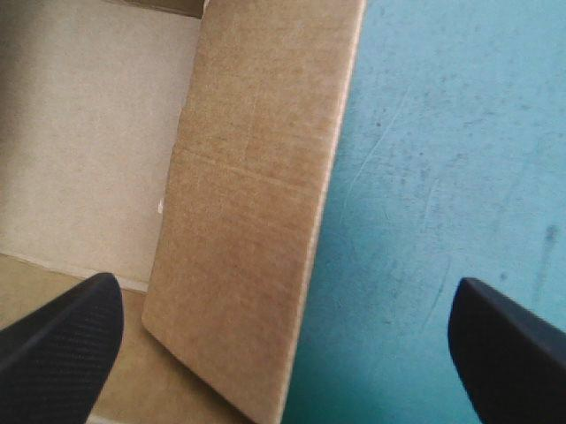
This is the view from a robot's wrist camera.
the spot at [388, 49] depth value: 0.275 m
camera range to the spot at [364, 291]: 0.269 m
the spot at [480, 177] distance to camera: 0.266 m
